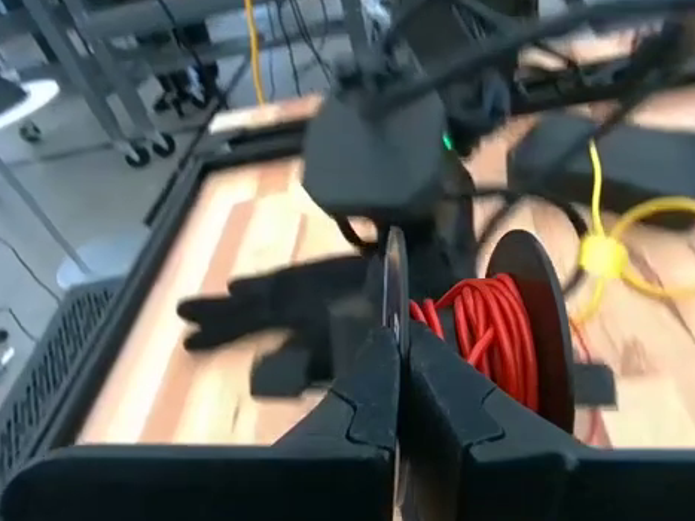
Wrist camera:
Compare the spot at [151, 146] with the spot at [436, 232]: which one is closer to the camera? spot at [436, 232]
What's the depth of the spot at [375, 60] in this frame? Give it in cm. Leave out the unit. 20.6
The spot at [128, 366] farther than the spot at [563, 337] by? Give it in cm. Leave out the unit. 29.2
Which is farther from the spot the photo was taken from, the spot at [616, 274] or the spot at [134, 136]? spot at [134, 136]
Roughly how far is the spot at [616, 274] from the spot at [436, 232] in the actual scene? Give it in cm. Leave out the unit. 18.8
